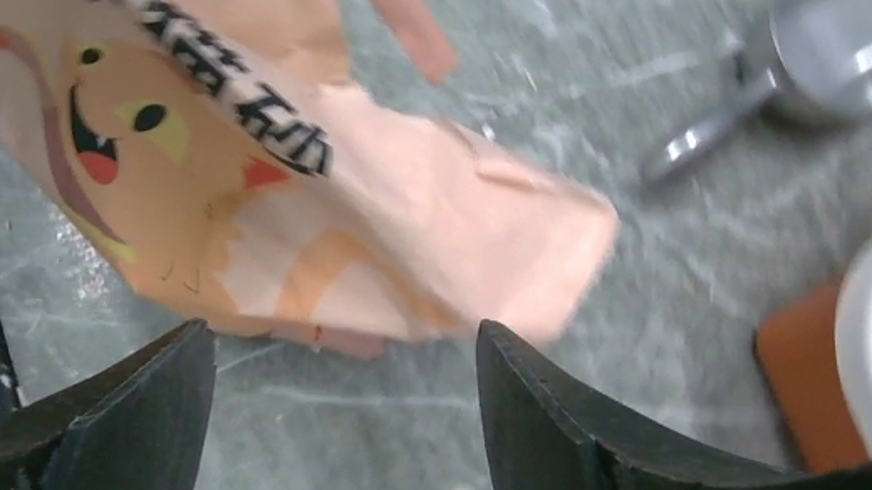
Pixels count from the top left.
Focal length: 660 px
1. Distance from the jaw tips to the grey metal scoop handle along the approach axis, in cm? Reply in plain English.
Roughly 19.7 cm.
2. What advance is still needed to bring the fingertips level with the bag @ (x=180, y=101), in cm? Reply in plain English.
Close to 8.4 cm.
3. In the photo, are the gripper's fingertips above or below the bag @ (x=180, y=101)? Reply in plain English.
In the photo, the gripper's fingertips are below the bag @ (x=180, y=101).
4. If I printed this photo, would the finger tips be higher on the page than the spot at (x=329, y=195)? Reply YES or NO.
NO.
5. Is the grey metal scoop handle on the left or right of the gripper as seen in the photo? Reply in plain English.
It's right for the grey metal scoop handle.
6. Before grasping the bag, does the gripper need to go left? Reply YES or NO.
YES
